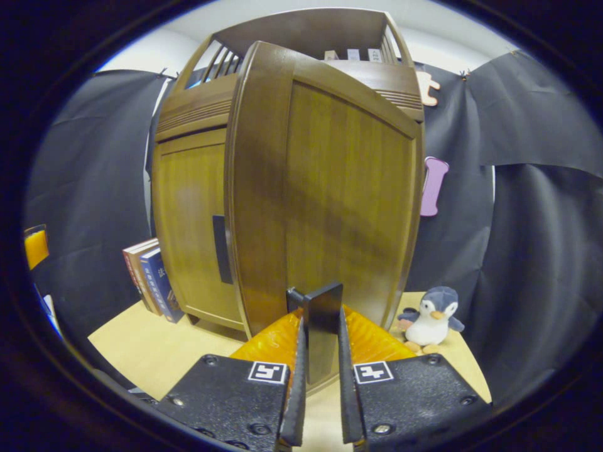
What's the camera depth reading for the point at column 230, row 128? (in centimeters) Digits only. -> 10.0
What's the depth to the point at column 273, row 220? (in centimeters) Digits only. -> 12.9
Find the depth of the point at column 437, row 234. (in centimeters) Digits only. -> 78.1
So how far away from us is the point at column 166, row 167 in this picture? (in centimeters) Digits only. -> 35.6
